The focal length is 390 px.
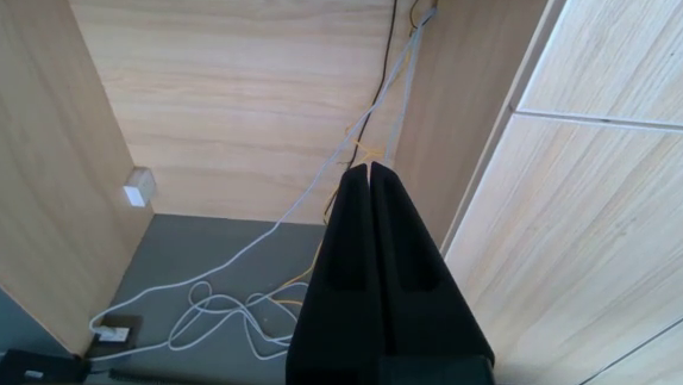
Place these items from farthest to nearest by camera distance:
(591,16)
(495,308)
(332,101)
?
(332,101) > (495,308) > (591,16)

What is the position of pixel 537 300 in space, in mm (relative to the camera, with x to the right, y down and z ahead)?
(318, 177, 646)

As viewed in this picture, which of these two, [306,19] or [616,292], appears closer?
[616,292]

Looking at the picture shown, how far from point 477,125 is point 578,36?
0.17 meters

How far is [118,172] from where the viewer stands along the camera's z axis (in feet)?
3.46

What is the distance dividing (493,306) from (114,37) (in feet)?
3.08

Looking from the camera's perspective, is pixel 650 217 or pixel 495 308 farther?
pixel 495 308

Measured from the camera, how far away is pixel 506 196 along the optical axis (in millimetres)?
475

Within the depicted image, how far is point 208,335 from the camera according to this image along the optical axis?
104.2 cm

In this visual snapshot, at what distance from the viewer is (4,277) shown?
0.74 metres

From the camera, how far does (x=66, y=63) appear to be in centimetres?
83.6

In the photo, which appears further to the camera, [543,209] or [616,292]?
[616,292]

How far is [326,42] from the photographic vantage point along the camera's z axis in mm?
852

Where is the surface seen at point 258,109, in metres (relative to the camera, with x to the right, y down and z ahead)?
(-0.205, -0.205, 0.983)

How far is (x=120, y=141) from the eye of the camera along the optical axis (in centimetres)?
105.2

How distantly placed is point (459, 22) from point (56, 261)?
0.93 metres

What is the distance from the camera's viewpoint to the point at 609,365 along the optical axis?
833 mm

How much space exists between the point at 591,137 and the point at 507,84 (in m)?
0.10

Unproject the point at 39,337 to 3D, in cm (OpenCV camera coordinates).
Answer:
(-76.2, 36.7, 100.7)

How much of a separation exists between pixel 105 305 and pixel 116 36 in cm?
68.3

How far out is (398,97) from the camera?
0.93 metres

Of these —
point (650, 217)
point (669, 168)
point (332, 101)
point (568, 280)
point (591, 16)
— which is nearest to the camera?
point (591, 16)

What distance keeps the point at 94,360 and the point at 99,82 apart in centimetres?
68.1
